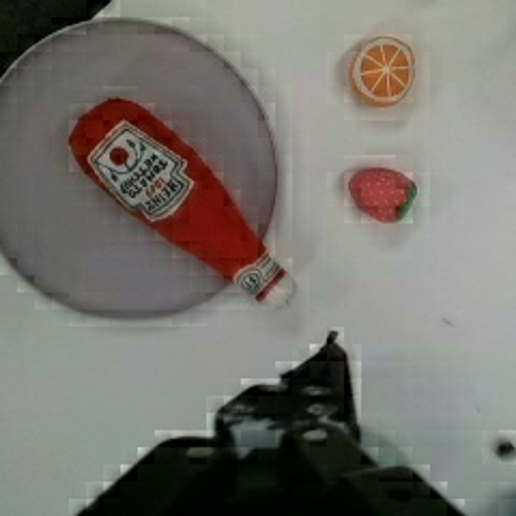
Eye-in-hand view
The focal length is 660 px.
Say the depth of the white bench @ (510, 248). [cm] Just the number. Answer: 55.2
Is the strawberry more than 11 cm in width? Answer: No.
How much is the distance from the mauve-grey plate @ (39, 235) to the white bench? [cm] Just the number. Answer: 38.5
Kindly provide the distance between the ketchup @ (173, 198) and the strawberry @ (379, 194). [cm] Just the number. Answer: 16.3
